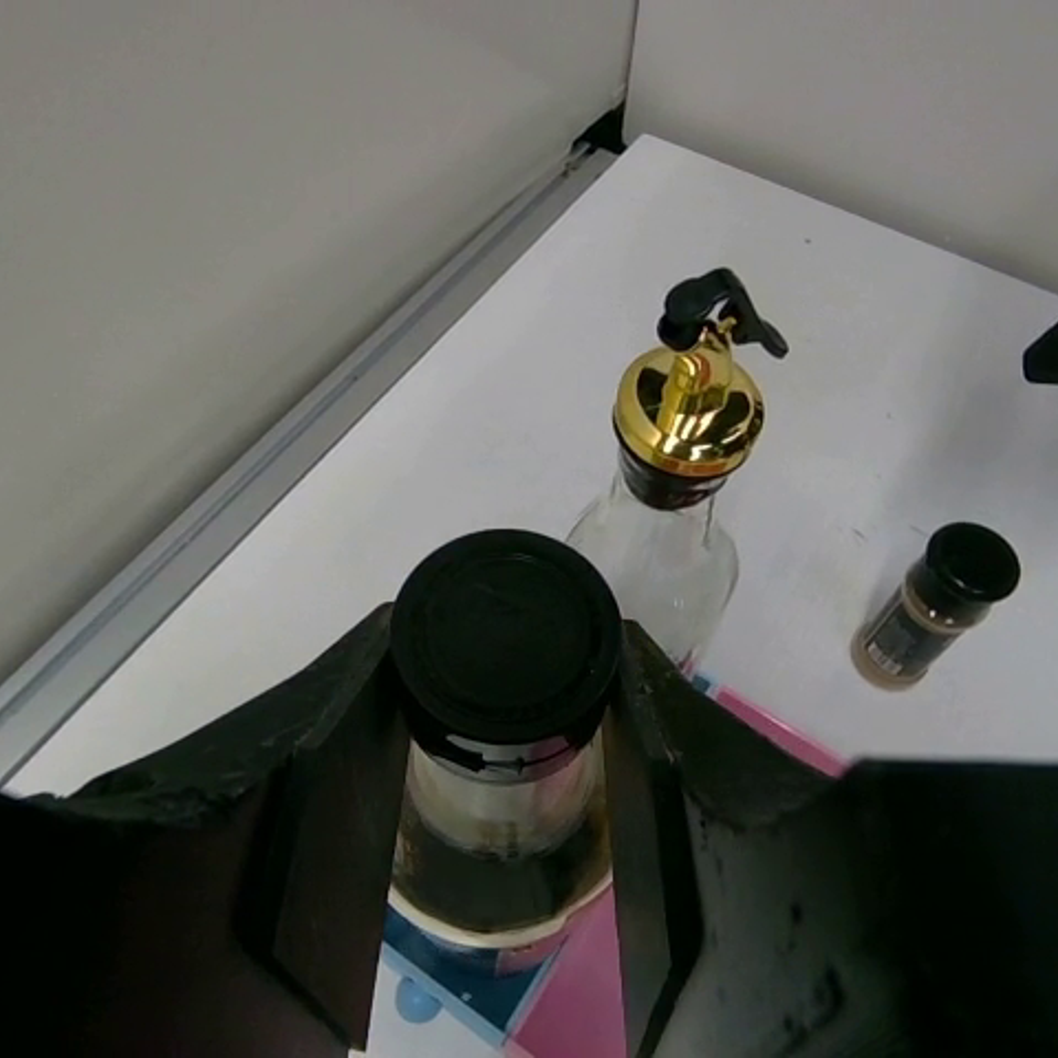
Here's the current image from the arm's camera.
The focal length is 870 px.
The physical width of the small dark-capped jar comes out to 3.5 centimetres.
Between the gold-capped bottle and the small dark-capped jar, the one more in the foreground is the gold-capped bottle.
